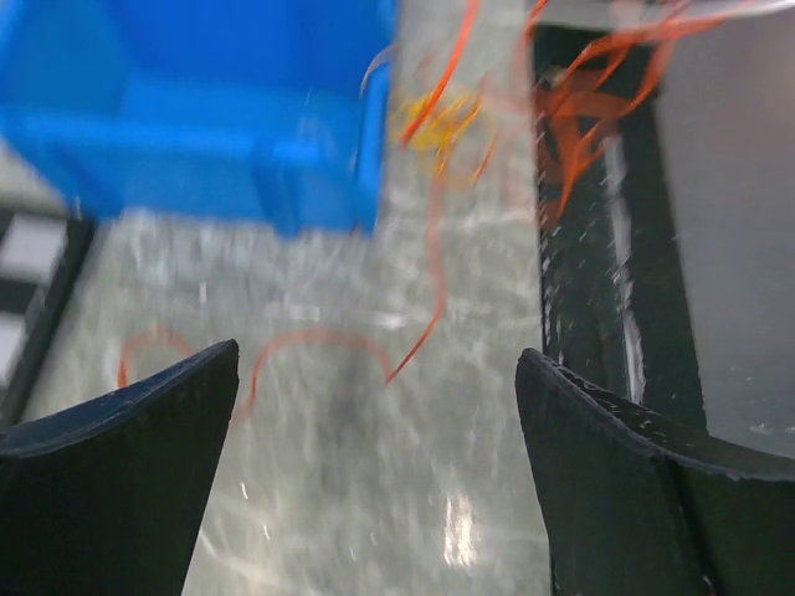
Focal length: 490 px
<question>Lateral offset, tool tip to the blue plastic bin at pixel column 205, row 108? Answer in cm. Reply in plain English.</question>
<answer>Measured left/right from the fingertips, the blue plastic bin at pixel column 205, row 108 sits 15.8 cm to the left.</answer>
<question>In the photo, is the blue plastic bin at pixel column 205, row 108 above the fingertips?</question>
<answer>Yes.</answer>
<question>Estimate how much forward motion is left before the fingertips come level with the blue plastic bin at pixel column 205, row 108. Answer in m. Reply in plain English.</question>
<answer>Ignoring sideways offset, the blue plastic bin at pixel column 205, row 108 is ahead of the fingertips along the gripper's pointing direction by 0.299 m.</answer>
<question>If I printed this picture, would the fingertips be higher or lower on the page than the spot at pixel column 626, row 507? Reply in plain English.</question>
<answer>The fingertips are higher in the picture.</answer>
